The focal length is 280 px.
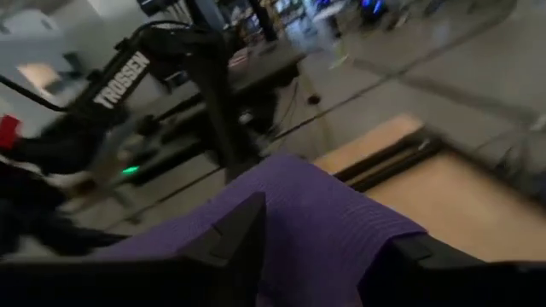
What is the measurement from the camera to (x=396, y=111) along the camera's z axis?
219.2 centimetres

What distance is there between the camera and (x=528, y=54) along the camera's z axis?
1.98 meters

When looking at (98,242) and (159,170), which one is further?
(159,170)

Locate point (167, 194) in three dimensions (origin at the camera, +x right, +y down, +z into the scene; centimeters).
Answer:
(-108.5, 39.3, 277.0)

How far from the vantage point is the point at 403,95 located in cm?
232.0

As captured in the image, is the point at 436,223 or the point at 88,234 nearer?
the point at 436,223

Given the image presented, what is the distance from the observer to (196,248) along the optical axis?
0.200 ft

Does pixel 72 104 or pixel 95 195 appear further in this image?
pixel 95 195

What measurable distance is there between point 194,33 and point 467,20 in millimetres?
3445

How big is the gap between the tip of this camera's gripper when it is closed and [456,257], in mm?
58

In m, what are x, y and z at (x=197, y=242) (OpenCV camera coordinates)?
(-0.018, 0.020, 0.064)

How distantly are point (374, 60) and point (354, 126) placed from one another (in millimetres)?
1289

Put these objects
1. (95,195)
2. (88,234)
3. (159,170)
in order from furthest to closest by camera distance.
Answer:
(95,195), (159,170), (88,234)

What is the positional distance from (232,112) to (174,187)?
2.55 metres

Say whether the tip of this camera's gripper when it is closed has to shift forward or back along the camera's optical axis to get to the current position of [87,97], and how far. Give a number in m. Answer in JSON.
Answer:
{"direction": "forward", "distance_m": 0.213}

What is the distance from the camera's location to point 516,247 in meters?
0.36

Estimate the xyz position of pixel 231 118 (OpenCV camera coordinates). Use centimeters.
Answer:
(-7.8, -6.6, 49.2)

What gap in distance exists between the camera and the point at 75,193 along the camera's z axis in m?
2.52

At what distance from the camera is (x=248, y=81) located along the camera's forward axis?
857 mm

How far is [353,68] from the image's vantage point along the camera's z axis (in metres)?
3.26

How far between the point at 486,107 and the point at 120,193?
300.9cm

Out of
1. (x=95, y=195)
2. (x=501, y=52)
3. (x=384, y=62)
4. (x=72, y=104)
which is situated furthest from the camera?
(x=384, y=62)

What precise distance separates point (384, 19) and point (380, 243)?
15.410 ft

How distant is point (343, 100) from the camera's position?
107.68 inches

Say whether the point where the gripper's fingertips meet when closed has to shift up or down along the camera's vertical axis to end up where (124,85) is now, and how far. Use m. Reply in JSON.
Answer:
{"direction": "up", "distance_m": 0.109}

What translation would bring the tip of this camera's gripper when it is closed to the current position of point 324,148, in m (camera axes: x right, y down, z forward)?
(0.388, -0.068, 2.136)

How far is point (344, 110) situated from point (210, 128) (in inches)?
75.97
